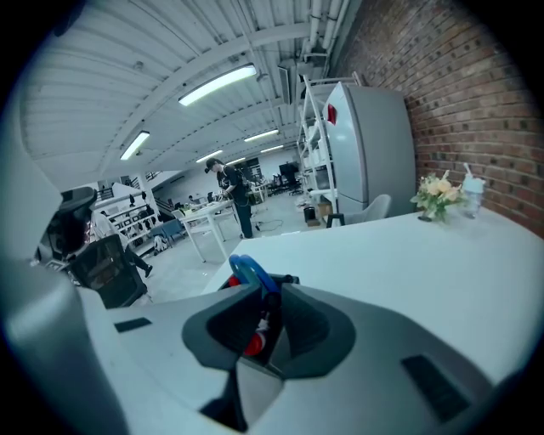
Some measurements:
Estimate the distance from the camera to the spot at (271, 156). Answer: Roughly 4.32 metres
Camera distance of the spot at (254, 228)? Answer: Roughly 2.79 metres
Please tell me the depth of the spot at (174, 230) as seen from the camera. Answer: Roughly 3.08 metres
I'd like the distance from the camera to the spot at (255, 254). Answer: Roughly 0.43 metres
